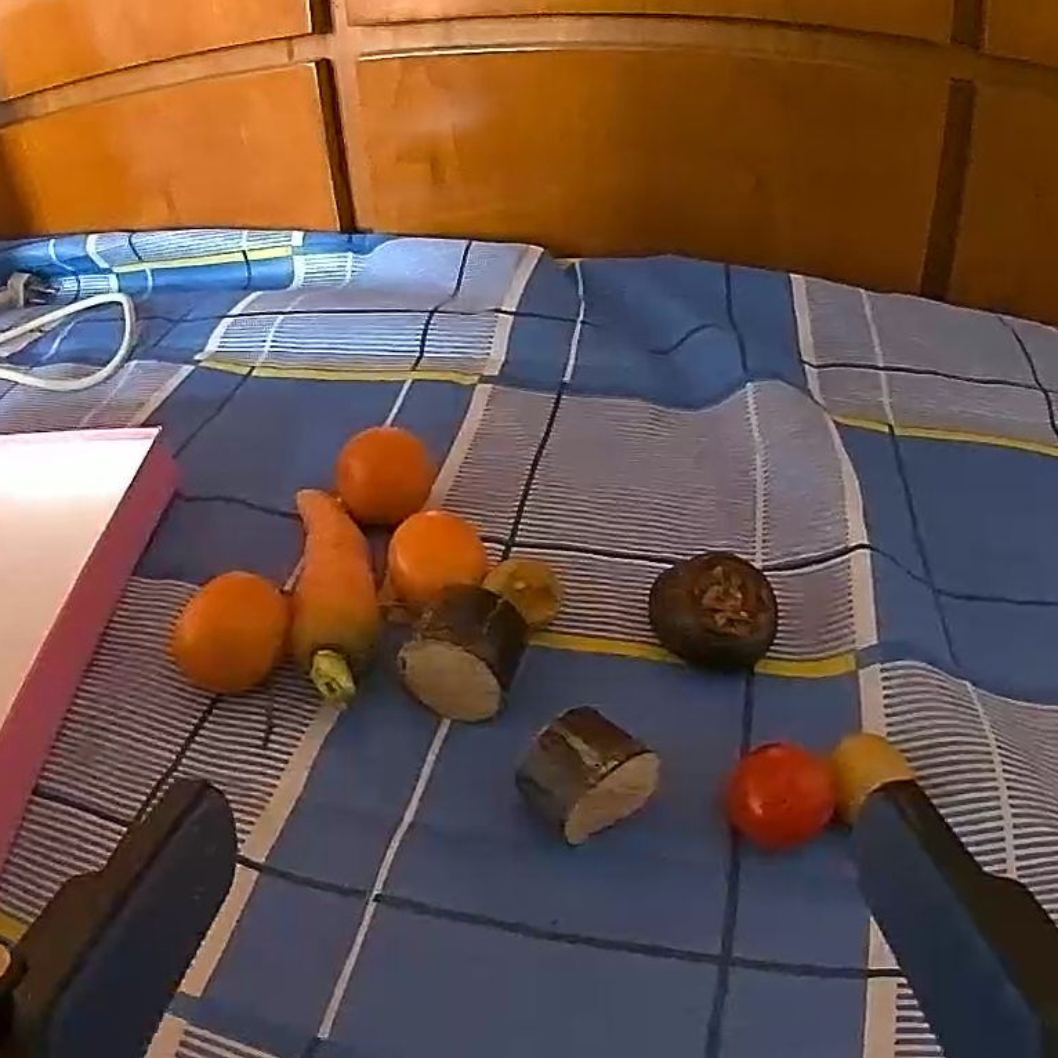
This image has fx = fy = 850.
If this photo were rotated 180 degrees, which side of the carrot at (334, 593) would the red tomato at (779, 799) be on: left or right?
left
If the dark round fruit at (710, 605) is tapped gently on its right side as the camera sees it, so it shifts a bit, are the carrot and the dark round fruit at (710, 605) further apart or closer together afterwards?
closer together
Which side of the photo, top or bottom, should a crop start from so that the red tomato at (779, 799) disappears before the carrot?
bottom
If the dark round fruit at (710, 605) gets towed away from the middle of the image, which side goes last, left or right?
left
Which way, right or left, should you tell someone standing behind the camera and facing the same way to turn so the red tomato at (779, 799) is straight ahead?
right
